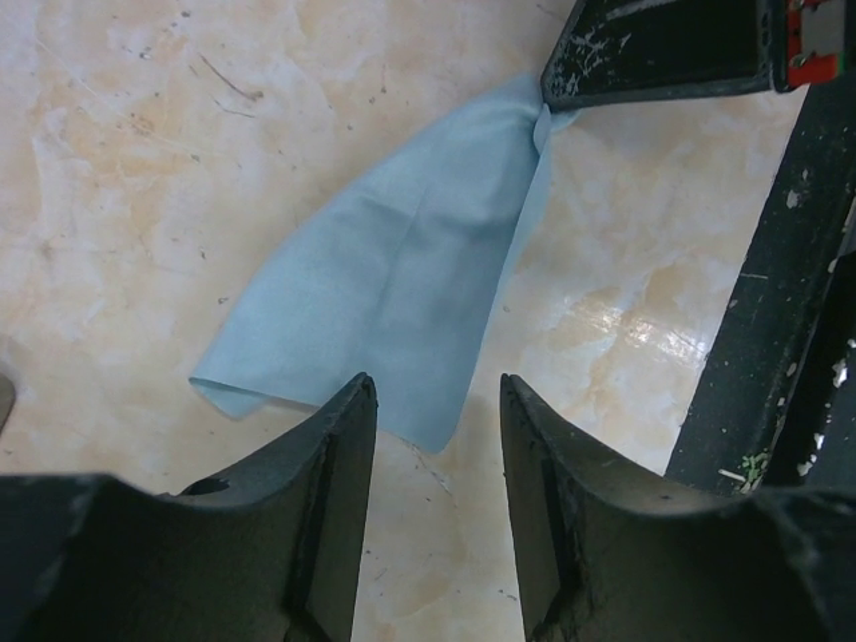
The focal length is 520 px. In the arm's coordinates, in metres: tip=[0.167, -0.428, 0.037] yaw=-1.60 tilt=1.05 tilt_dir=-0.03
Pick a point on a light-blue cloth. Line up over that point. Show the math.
Light-blue cloth: at (389, 308)
Where the gripper would land: (438, 392)
Offset right in the image ≈ -0.016 m
Offset up in the image ≈ 0.028 m
Image right, in the arm's axes = (cos(yaw), sin(yaw)) = (cos(-1.60), sin(-1.60)) = (-0.029, -1.000)
Image up, in the arm's axes = (-sin(yaw), cos(yaw)) = (1.000, -0.029)
Move = offset right × image right + offset up × image up = -0.016 × (-0.029, -1.000) + 0.028 × (1.000, -0.029) = (0.028, 0.015) m
New position = tip + move = (0.167, -0.428) + (0.028, 0.015) = (0.195, -0.413) m
Distance to move = √(0.028² + 0.015²) = 0.032 m
Lined up to begin with (within 0.02 m)? 0.032 ≥ 0.02, so no
